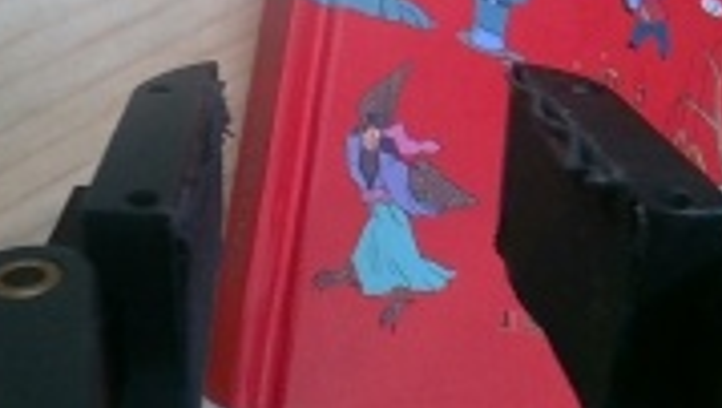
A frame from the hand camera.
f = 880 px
For this image, determine the depth of pixel 365,26. In m, please. Estimated at 0.154 meters.
Relative to the camera, is pixel 550,191 nearer than pixel 643,70? (yes/no) Yes.
Next: pixel 417,357 or pixel 675,171, which is closer to the camera? Pixel 675,171, by the look of it.
